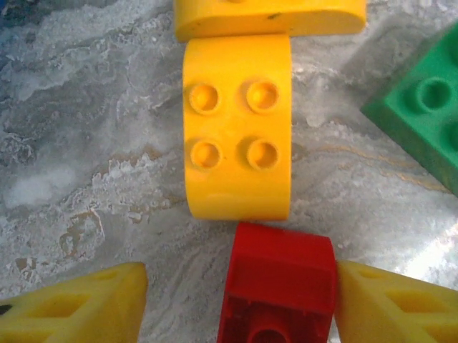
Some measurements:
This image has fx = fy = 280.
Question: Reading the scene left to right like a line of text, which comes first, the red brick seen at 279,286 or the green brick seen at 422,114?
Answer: the red brick

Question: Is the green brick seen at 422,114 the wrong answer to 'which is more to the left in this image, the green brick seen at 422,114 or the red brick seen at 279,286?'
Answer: yes

